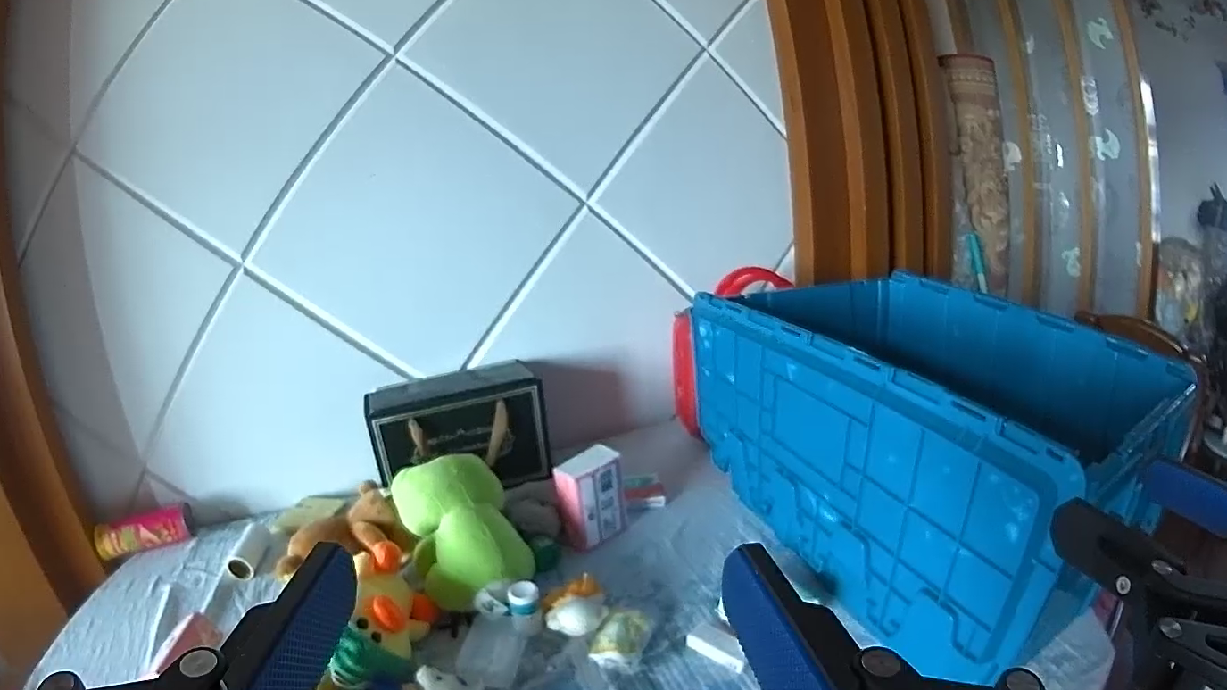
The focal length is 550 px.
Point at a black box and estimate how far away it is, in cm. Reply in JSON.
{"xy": [457, 427], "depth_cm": 84.2}
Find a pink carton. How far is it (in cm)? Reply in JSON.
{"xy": [592, 507], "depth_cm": 71.0}
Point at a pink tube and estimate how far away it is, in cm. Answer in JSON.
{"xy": [145, 527], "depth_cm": 77.4}
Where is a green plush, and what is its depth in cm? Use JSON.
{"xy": [464, 520], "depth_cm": 62.9}
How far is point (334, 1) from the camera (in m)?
0.692
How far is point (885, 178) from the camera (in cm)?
92.2
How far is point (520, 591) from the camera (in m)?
0.583
